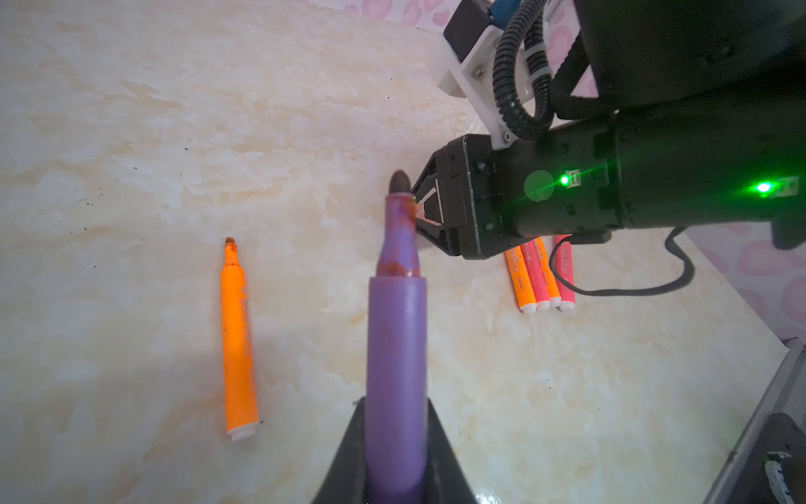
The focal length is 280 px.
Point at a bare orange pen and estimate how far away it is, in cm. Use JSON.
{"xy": [239, 373], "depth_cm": 16.5}
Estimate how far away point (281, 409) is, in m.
0.173
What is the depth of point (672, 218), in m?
0.117
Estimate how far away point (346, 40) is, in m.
0.423
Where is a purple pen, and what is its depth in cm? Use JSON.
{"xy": [396, 413], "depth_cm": 6.3}
